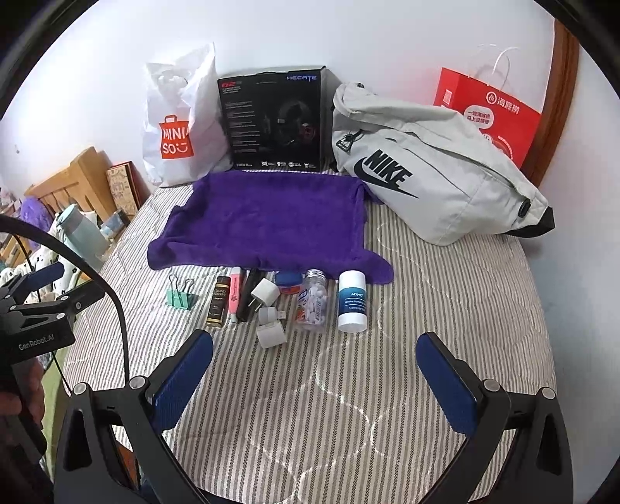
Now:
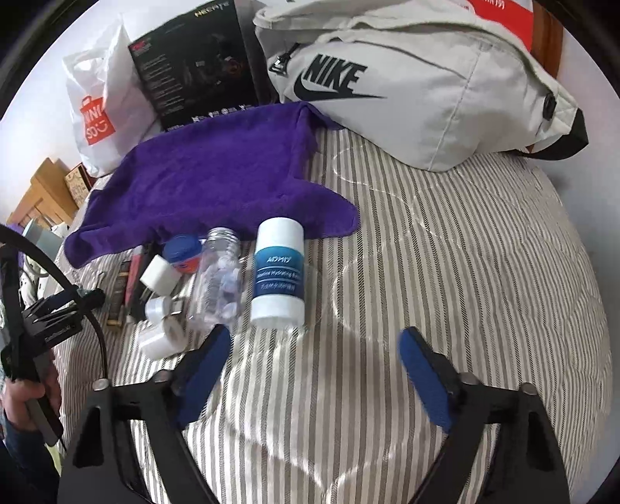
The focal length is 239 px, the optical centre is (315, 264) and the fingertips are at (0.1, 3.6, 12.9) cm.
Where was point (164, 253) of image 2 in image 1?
[273, 279]
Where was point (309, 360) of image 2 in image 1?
[365, 350]
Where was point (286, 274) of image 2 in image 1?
[361, 302]
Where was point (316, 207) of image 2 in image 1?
[372, 266]
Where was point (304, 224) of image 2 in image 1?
[366, 275]
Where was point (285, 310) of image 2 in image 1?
[360, 322]
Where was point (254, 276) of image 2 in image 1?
[337, 301]
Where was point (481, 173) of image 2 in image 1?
[470, 247]
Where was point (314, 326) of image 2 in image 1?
[368, 332]
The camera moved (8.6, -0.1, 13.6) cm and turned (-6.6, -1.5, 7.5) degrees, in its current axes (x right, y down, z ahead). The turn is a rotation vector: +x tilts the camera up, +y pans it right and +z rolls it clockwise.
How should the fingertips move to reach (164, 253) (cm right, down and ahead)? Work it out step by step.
Same point in image 1: (273, 279)
Lens distortion: too large to triangulate
Depth ~ 17.3 cm
Right of the camera ~ -12.8 cm
Down from the camera ~ -0.9 cm
Offset = (right, down, depth) - fingertips = (-12.8, -0.9, 17.3) - (0.1, 3.6, 12.9) = (-12.9, -4.5, 4.4) cm
Between the fingers? no
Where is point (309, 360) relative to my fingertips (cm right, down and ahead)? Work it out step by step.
Same point in image 1: (365, 350)
Lens distortion: too large to triangulate
Depth ~ 15.2 cm
Right of the camera ~ -0.4 cm
Down from the camera ~ 6.5 cm
Offset = (right, down, depth) - fingertips = (-0.4, 6.5, 15.2) - (0.1, 3.6, 12.9) = (-0.5, 2.9, 2.3) cm
Between the fingers? no
